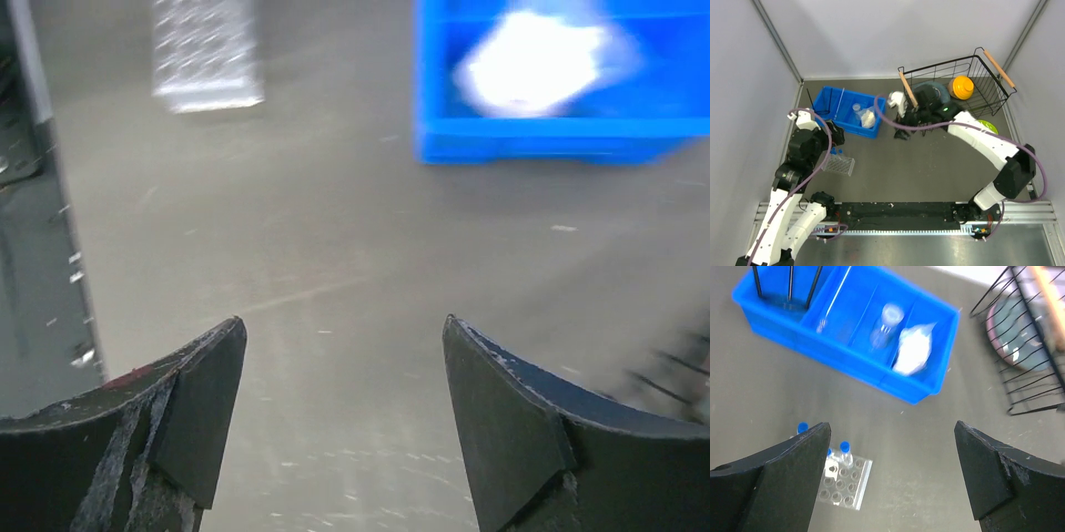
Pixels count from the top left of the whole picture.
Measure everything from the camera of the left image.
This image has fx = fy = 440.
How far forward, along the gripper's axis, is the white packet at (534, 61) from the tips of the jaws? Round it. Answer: 0.22 m
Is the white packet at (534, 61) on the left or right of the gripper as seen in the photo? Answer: right
